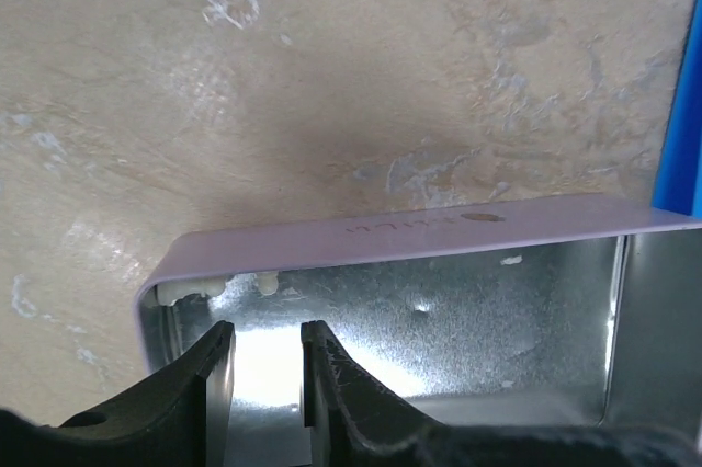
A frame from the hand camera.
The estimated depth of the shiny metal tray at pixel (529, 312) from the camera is twenty centimetres.
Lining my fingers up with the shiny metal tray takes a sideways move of eleven centimetres to the right.
